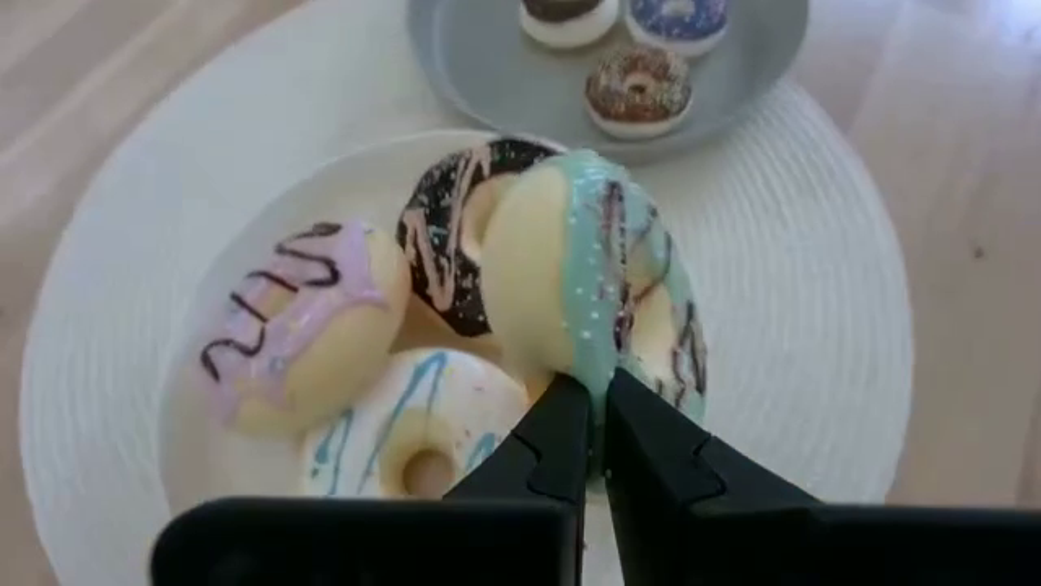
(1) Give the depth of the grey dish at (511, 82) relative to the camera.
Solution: 26.1 centimetres.
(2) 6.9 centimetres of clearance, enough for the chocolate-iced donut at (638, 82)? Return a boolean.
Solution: True
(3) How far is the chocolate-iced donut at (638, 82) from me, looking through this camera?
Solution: 23.7 centimetres.
